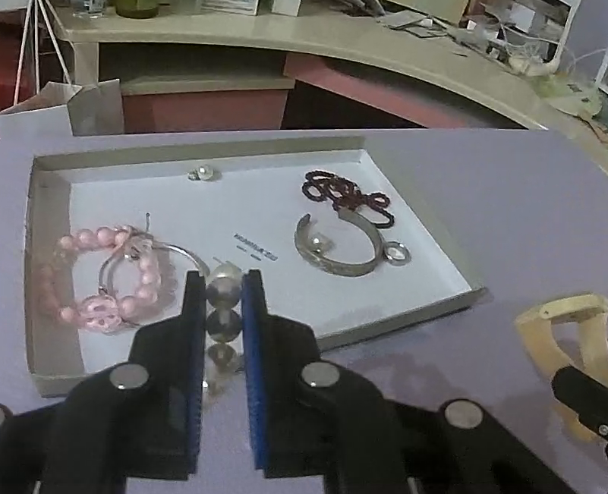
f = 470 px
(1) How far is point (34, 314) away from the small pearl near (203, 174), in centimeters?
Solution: 18.4 cm
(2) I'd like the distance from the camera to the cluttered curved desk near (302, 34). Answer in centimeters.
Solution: 72.6 cm
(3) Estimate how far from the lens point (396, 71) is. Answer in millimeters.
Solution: 737 mm
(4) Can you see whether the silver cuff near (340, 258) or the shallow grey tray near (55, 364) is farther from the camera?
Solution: the silver cuff
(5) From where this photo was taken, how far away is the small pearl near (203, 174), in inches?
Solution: 14.6 in
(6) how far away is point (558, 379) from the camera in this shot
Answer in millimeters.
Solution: 191 mm
